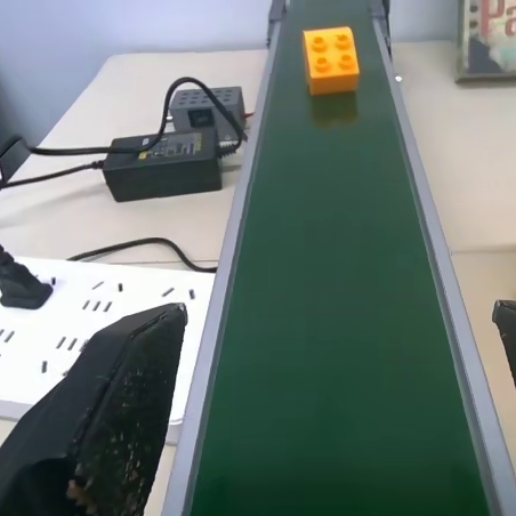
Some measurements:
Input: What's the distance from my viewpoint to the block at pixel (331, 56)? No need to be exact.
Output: The camera is 30 centimeters from the block at pixel (331, 56).
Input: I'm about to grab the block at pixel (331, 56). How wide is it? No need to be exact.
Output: Somewhere near 3 centimeters.
